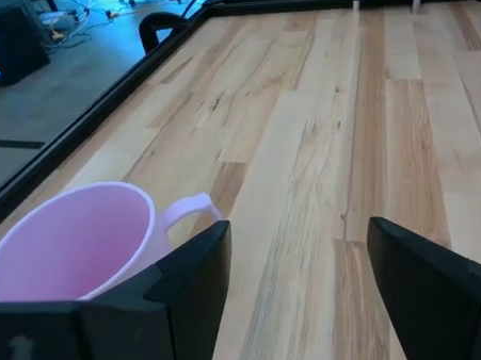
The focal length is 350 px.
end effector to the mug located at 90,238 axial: 10 centimetres
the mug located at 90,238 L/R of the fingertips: Left
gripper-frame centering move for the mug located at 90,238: 12 centimetres to the left; 6 centimetres down
